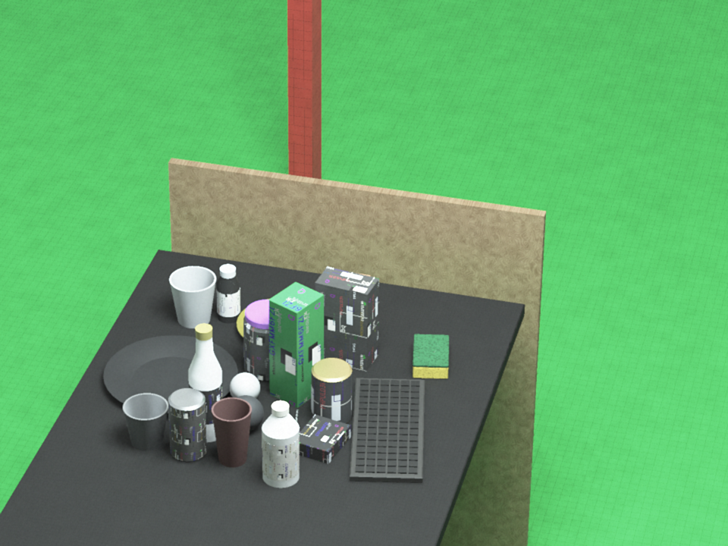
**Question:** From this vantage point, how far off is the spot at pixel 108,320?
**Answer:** About 21.6 ft.

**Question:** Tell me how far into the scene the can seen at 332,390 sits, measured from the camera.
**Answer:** About 15.6 ft.

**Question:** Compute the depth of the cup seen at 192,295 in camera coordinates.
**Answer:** About 16.5 ft.

